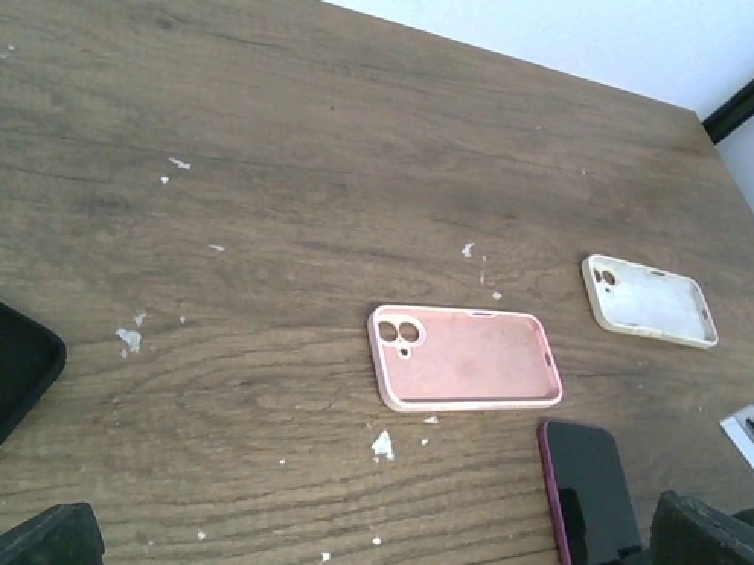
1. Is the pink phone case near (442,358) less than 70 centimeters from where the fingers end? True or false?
true
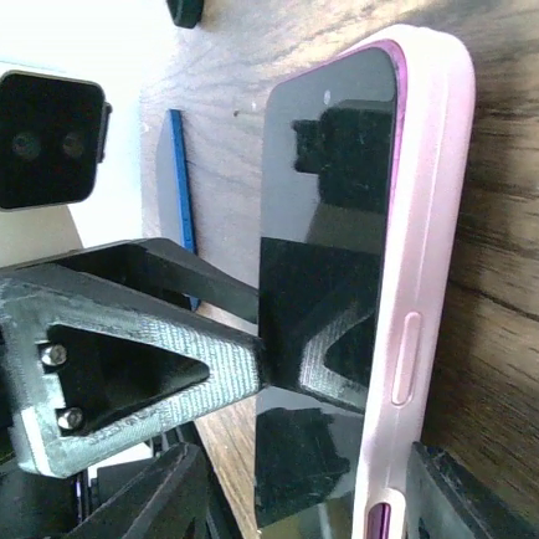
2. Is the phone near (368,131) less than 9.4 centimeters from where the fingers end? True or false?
true
